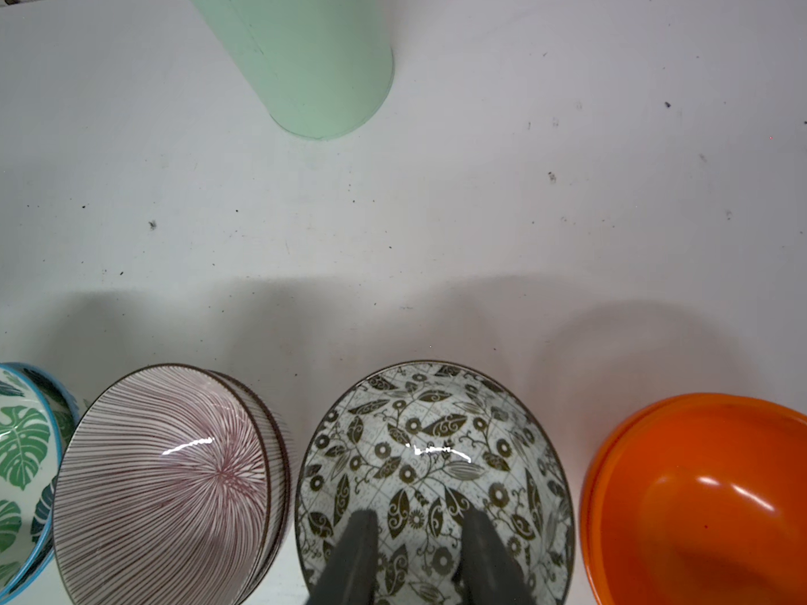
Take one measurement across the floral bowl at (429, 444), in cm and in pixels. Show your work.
Physical size ≈ 11.5 cm
Opposite edges: (296, 505), (572, 512)
Size in pixels = √((572 − 296)² + (512 − 505)²) = 276 px
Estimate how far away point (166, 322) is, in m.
0.276
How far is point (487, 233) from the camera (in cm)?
25.5
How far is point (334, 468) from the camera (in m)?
0.187
